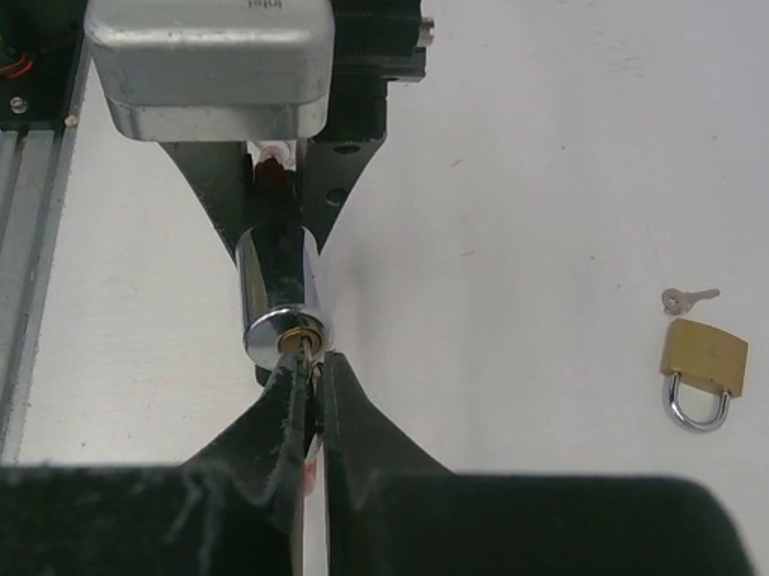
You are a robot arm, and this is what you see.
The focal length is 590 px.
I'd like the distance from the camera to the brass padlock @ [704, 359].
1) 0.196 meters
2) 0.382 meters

2

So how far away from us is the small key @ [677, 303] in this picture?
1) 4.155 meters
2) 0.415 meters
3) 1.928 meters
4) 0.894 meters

2

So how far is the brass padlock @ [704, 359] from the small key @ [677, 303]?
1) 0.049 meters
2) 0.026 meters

1

